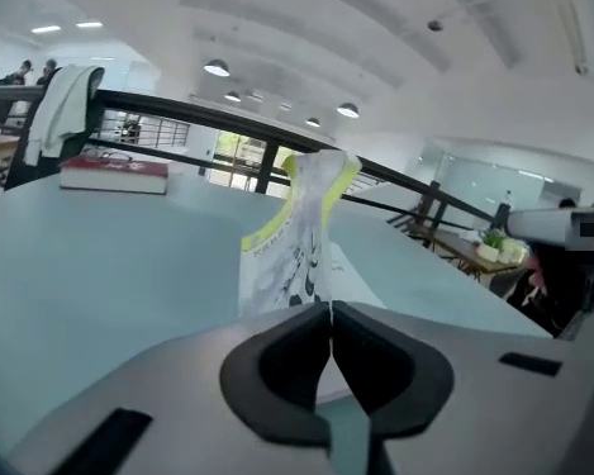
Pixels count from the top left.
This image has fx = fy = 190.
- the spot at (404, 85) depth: 3.61 m
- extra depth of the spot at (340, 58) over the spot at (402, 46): 1.22 m
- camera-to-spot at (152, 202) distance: 0.40 m
